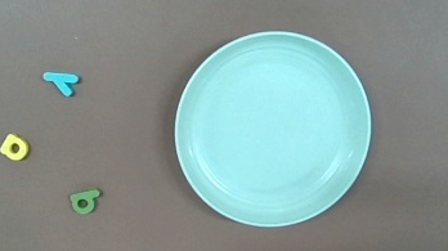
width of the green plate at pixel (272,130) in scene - 198 millimeters.
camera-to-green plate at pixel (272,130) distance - 525 millimeters.
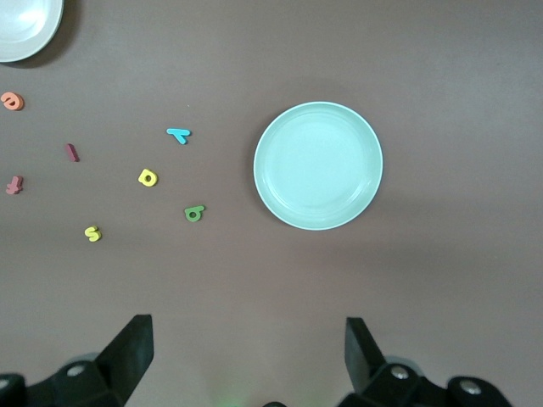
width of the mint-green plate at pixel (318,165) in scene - 198 millimeters.
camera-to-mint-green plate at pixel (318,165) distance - 525 millimeters.
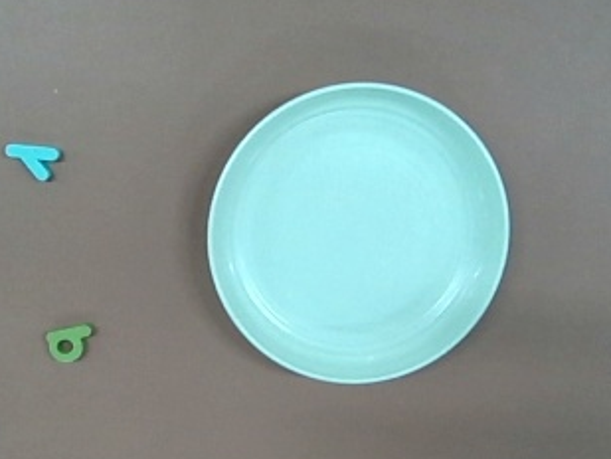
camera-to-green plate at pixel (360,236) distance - 524 millimeters.
